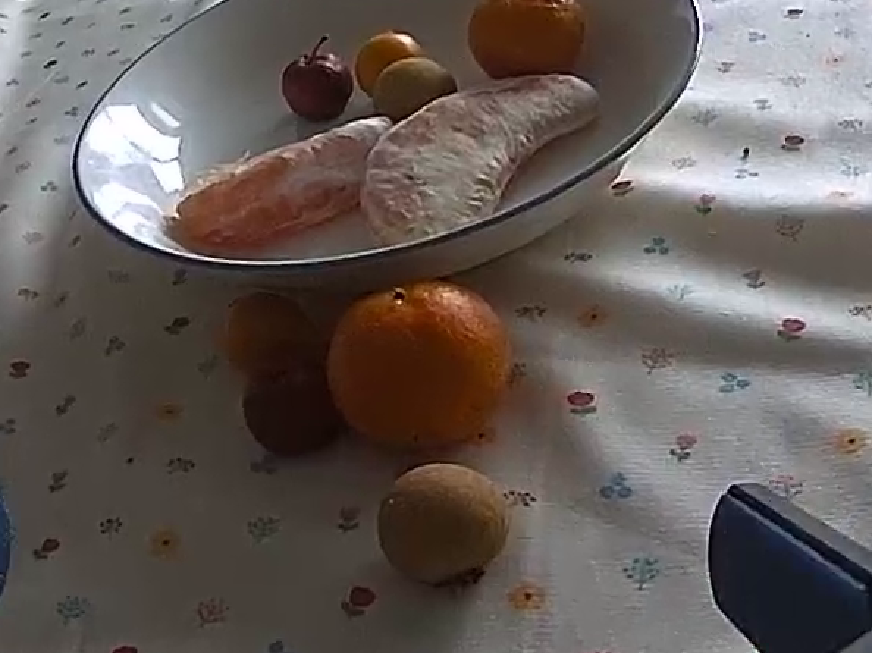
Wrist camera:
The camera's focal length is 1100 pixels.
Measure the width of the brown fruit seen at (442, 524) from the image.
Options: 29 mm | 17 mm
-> 29 mm
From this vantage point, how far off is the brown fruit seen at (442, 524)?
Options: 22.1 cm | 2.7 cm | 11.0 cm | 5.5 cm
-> 22.1 cm
